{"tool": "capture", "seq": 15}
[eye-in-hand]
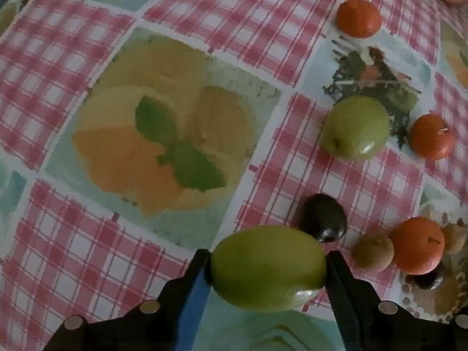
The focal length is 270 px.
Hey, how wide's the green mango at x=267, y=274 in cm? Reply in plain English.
4.5 cm wide.

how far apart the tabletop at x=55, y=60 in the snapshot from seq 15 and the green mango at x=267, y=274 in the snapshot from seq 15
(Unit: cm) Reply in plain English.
19.0 cm or so.

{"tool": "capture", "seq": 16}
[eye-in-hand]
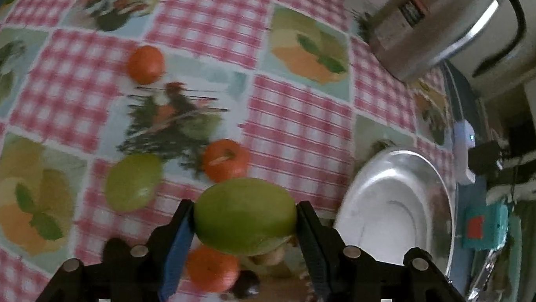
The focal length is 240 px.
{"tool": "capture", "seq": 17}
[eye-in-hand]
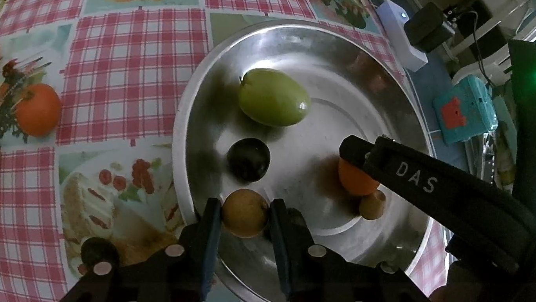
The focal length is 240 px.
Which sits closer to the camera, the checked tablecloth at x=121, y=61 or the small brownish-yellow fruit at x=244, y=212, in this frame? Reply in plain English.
That's the small brownish-yellow fruit.

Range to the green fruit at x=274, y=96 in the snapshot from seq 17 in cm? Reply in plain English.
Its depth is about 15.0 cm.

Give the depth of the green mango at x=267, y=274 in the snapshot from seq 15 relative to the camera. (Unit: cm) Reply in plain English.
9.4 cm.

